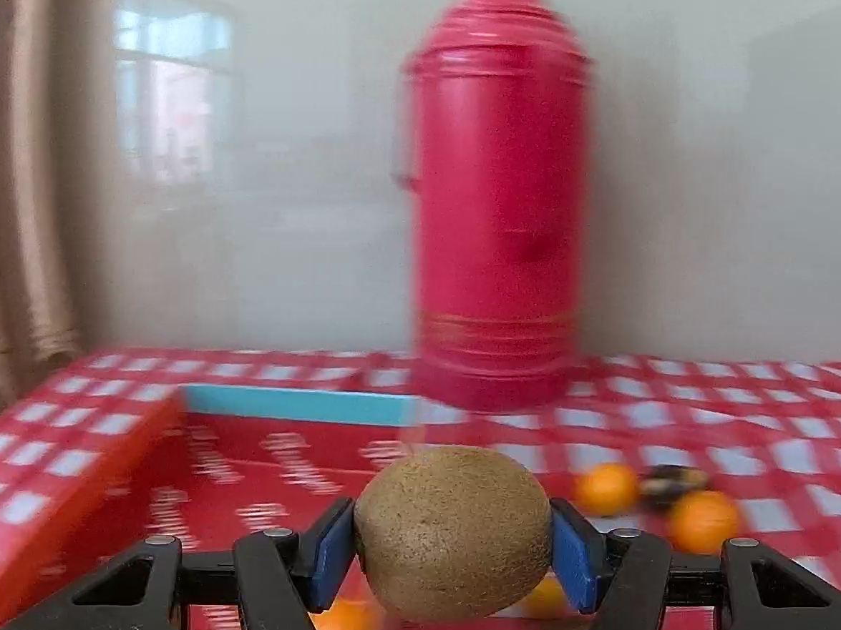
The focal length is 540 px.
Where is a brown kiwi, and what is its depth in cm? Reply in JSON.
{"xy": [453, 533], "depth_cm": 11.5}
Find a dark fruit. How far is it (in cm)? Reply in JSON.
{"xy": [671, 480], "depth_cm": 29.7}
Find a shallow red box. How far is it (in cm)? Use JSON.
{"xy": [281, 465], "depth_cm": 35.2}
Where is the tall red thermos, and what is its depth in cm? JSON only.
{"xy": [499, 186], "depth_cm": 36.3}
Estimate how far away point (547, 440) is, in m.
0.40
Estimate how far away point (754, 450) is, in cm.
36.6
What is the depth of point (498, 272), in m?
0.39
